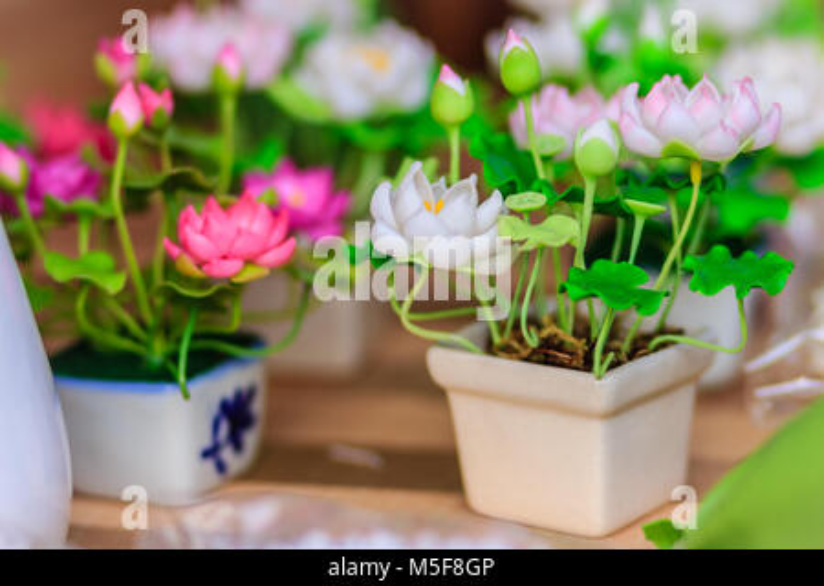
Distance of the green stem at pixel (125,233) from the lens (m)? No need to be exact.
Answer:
0.35 meters
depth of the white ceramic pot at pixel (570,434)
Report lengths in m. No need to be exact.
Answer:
0.33 meters
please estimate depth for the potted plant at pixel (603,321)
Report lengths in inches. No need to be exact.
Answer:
13 inches
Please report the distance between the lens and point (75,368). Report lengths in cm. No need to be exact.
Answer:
36 centimeters
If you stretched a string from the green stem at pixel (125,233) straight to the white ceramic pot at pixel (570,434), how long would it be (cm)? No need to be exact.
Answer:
10 centimeters
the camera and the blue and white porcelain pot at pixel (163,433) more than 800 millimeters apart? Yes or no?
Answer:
No
